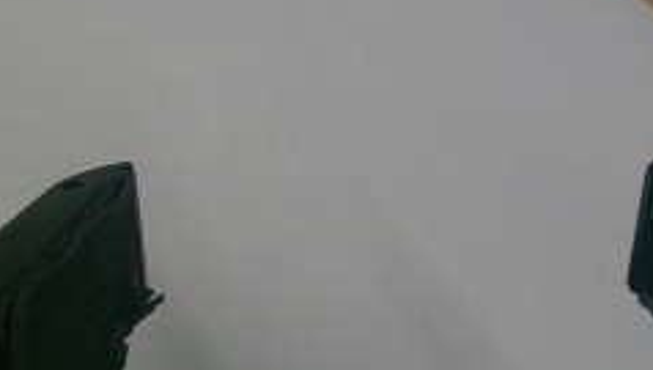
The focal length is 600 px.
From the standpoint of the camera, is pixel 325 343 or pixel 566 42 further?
pixel 566 42

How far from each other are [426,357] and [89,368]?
11.2 centimetres

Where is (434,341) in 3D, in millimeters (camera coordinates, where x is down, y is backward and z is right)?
(44, -172, 31)

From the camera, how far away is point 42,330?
65 mm

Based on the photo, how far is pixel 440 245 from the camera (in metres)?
0.19

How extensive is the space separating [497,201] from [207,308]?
0.11 meters

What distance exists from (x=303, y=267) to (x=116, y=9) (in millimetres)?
109

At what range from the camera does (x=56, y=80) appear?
0.17 meters

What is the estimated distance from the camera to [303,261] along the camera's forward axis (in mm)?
171

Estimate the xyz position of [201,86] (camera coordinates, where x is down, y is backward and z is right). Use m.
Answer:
(-0.032, -0.194, -0.041)

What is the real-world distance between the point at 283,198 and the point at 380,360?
0.178 ft

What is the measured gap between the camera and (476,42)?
0.899 ft

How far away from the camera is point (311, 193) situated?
0.610 ft

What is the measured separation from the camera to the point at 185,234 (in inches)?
6.37

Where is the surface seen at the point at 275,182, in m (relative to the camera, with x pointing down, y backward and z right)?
(-0.001, -0.184, -0.015)

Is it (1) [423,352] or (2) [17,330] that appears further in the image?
(1) [423,352]

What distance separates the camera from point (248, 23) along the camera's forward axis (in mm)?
221

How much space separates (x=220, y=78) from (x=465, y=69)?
11.3 cm

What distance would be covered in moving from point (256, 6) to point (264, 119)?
5.8cm

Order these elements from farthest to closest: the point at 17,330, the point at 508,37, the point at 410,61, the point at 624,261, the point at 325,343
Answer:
the point at 508,37
the point at 410,61
the point at 624,261
the point at 325,343
the point at 17,330

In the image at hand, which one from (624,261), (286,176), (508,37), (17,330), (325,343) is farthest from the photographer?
(508,37)

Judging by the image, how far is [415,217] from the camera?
196 mm

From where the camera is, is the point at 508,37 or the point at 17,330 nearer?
the point at 17,330
